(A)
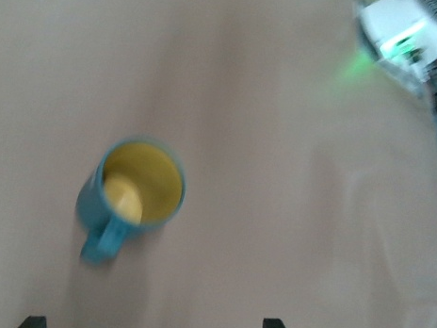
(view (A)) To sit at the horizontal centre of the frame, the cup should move right.
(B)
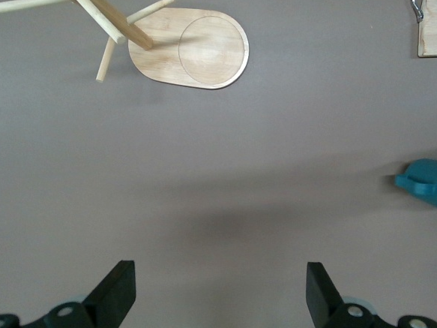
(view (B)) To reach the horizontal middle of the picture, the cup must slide left.
